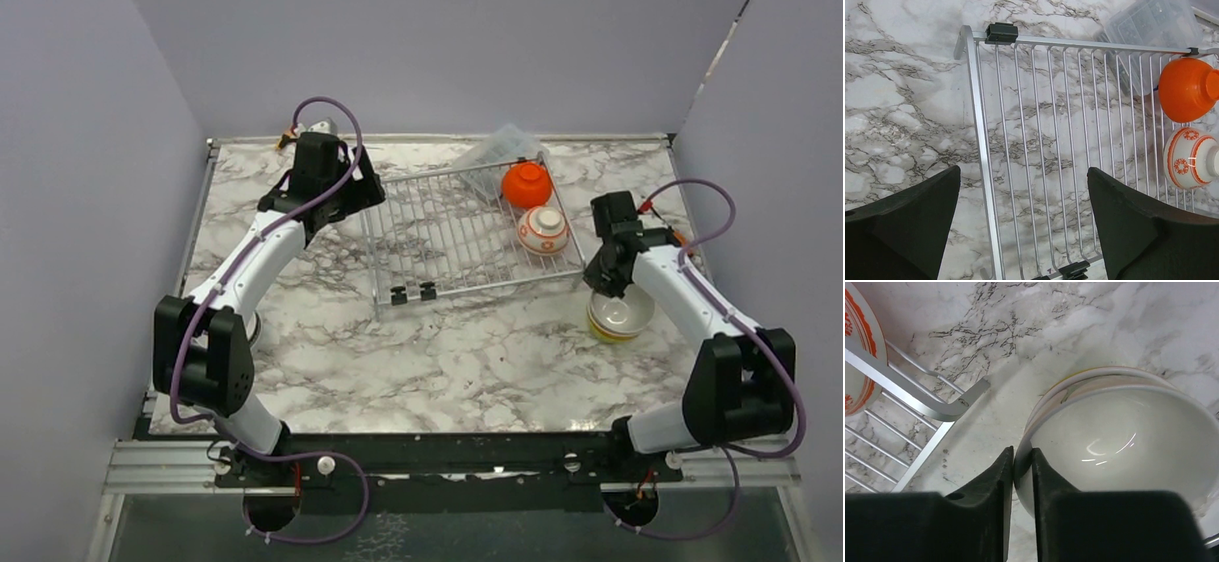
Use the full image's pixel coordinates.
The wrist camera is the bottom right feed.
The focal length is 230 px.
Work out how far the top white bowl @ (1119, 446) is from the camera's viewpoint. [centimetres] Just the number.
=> 18.2
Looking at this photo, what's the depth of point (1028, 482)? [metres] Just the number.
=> 0.137
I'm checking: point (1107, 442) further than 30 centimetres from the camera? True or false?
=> false
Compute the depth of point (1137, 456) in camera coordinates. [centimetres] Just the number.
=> 17.6
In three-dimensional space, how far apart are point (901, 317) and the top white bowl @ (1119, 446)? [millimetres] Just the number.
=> 216
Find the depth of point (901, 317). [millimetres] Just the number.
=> 199
